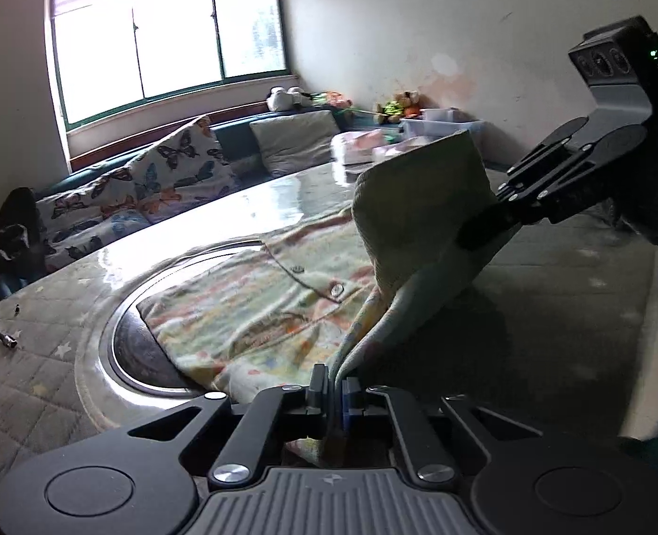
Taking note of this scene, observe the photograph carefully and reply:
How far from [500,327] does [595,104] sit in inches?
68.60

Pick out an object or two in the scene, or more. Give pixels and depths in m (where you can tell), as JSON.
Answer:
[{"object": "quilted table cover", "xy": [26, 381]}, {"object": "pastel patterned garment", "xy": [261, 305], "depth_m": 0.318}, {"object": "green ribbed cuff", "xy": [417, 202], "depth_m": 0.210}, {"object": "round sunken ring", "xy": [111, 334]}]

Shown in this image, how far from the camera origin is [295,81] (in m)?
2.932

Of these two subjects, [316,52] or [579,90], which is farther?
[316,52]

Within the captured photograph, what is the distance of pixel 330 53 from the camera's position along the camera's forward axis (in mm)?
2499

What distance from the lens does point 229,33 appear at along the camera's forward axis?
248.7 cm

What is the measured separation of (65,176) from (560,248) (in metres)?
2.246

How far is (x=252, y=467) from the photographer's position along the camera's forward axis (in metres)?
0.060

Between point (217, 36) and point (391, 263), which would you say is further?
point (217, 36)

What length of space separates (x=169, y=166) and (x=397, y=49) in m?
1.644

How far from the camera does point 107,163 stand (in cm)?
166.2

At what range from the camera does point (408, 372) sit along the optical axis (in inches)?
9.28

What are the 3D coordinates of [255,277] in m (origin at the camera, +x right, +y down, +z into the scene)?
(-0.078, 0.010, 0.366)

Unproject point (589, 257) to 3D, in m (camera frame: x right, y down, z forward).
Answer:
(0.311, -0.017, 0.336)

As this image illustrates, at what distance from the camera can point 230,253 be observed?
440mm

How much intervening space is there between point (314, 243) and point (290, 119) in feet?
6.527

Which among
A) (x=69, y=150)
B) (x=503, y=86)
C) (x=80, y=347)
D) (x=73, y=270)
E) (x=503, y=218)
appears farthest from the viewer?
(x=69, y=150)

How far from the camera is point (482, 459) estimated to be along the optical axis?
0.206 feet
